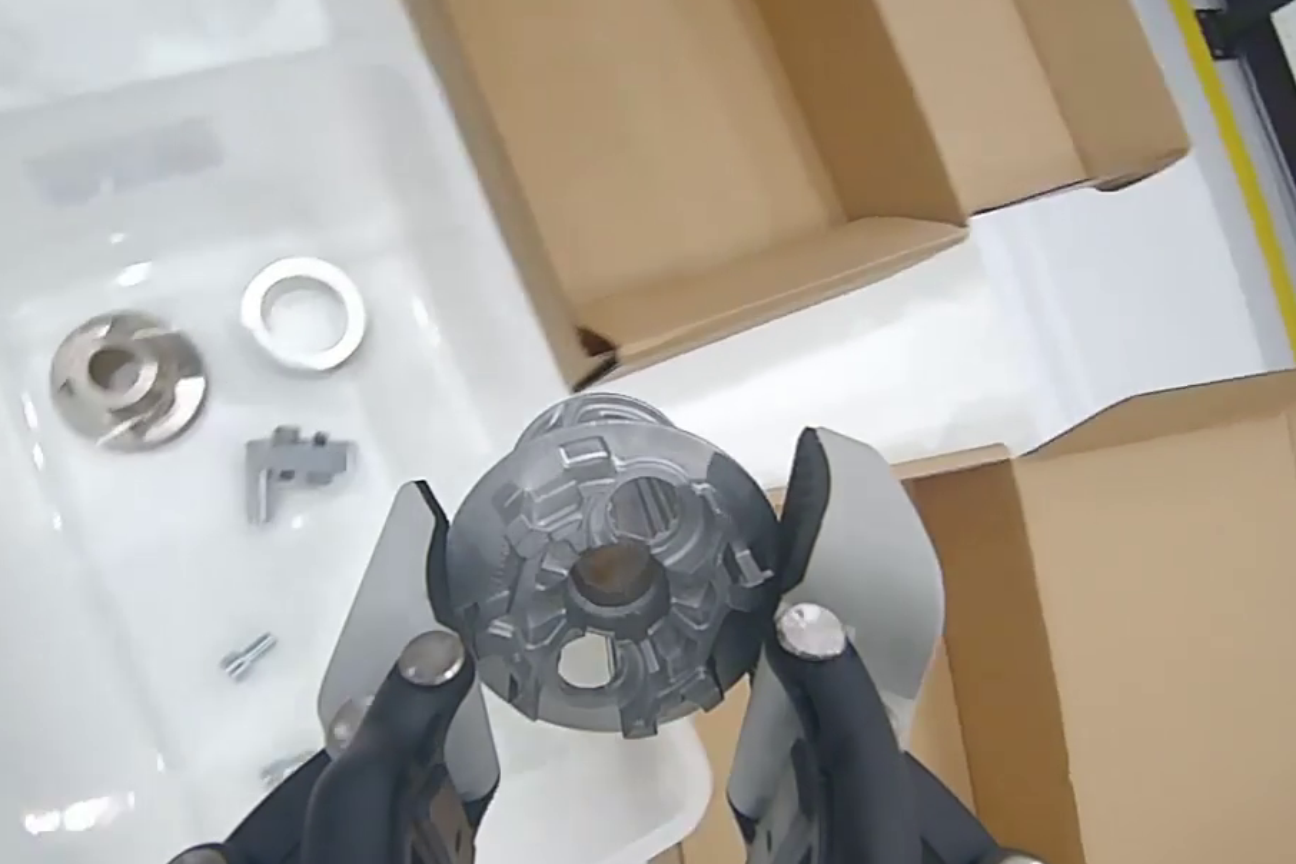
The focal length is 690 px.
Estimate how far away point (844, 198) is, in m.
0.40
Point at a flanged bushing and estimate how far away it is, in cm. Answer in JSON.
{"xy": [129, 376], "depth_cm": 26.7}
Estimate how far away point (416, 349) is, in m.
0.31
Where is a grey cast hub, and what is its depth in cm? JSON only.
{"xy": [604, 592], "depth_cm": 11.2}
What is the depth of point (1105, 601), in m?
0.34
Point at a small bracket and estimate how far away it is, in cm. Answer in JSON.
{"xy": [296, 472], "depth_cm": 29.2}
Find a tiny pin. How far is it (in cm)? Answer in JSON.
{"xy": [246, 655], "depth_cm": 27.8}
